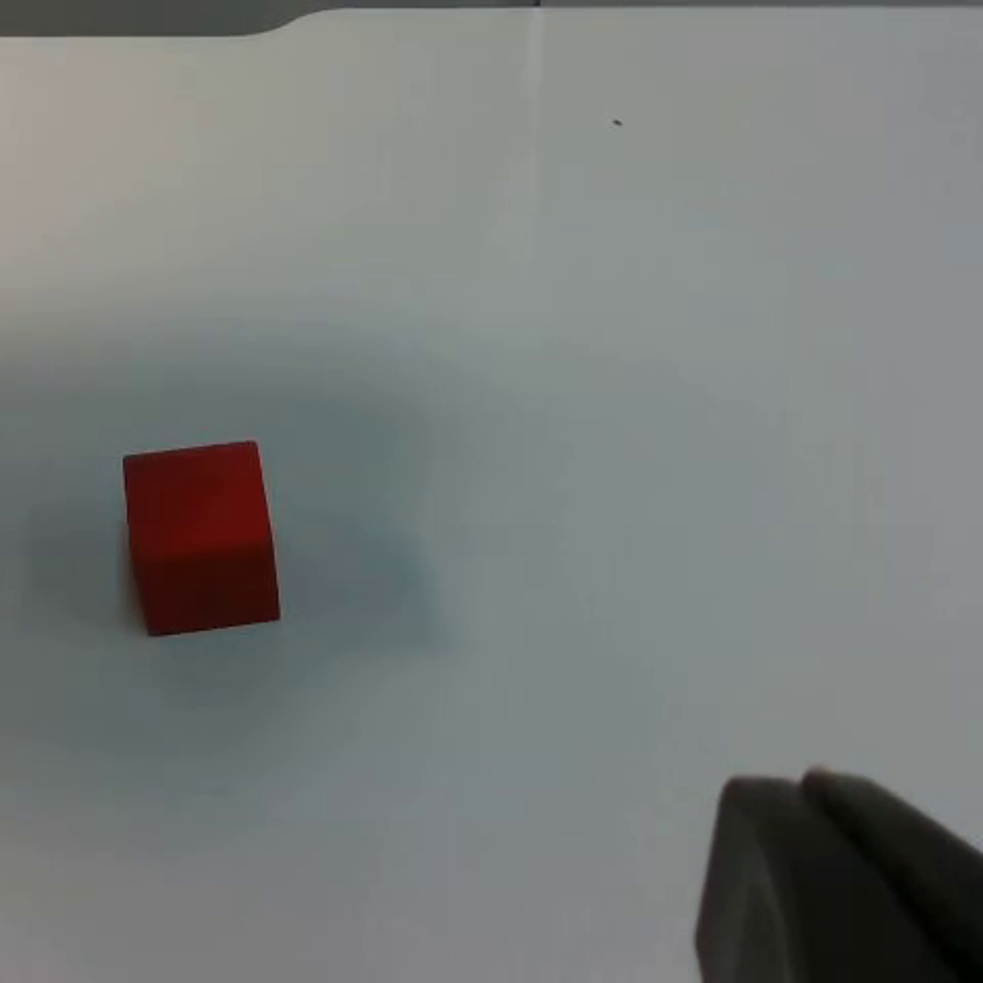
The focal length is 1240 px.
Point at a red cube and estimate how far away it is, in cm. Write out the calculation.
Position in the image: (197, 506)
Endpoints: (189, 448), (211, 627)
Size in the image = sqrt((211 - 189)^2 + (627 - 448)^2) = 180 px
Physical size: about 6.6 cm
Distance from the camera = focal length * physical size / size in the image = 1240 * 6.6 / 180 = 45.5 cm
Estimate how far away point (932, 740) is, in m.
0.422
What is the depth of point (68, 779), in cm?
42.3
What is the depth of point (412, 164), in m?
0.636
